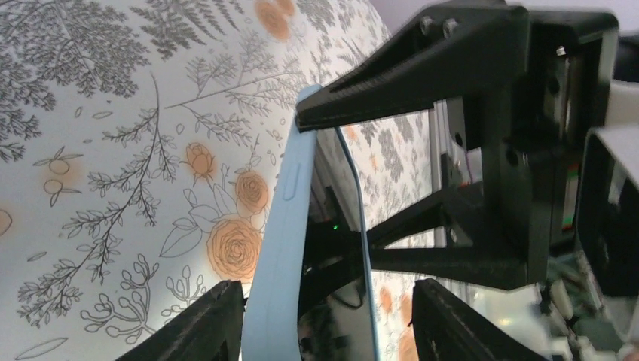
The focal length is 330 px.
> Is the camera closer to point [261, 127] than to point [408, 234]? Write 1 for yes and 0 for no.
0
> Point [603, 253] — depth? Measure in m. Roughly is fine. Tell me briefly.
0.10 m or so.
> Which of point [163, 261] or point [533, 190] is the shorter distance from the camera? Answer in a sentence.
Point [533, 190] is nearer the lens.
